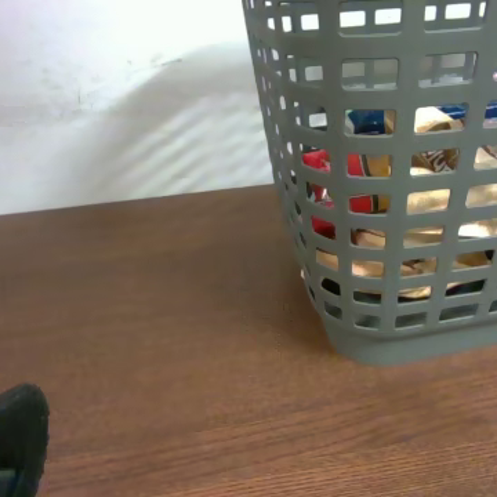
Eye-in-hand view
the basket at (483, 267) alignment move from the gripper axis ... Right: 12cm; down: 6cm.
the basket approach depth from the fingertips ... 18cm.
